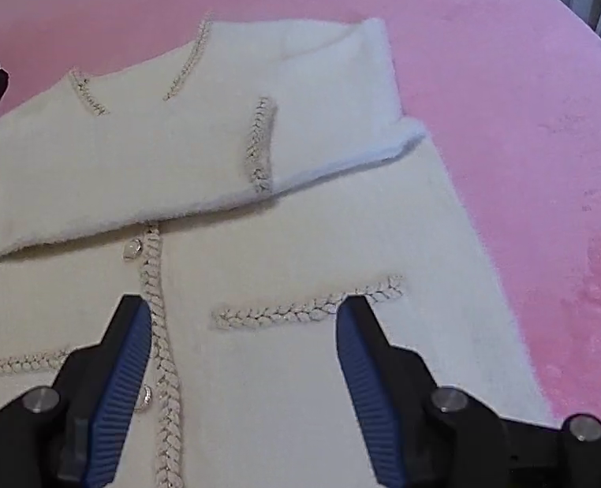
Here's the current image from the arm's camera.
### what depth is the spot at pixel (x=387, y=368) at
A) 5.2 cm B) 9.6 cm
B)

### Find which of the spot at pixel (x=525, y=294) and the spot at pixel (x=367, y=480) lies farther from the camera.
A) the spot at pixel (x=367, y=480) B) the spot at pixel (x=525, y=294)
B)

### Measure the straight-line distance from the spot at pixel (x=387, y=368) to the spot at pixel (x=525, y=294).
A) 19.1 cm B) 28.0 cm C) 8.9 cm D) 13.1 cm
B)

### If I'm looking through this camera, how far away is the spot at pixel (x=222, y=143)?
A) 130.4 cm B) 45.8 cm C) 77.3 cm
B)

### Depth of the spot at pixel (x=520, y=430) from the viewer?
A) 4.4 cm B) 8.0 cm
B)

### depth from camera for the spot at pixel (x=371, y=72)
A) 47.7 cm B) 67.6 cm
A)

